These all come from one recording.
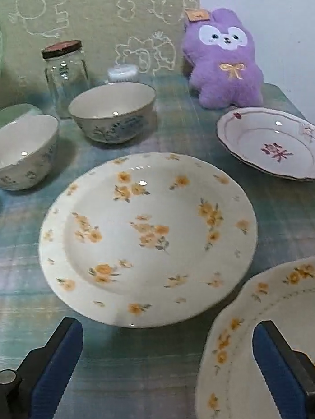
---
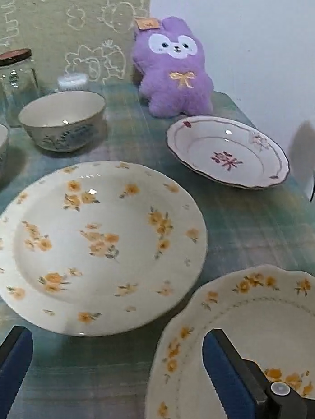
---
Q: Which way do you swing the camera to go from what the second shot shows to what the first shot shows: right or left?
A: left
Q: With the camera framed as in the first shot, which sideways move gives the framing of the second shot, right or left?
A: right
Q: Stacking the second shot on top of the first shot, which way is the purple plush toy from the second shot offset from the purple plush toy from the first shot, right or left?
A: left
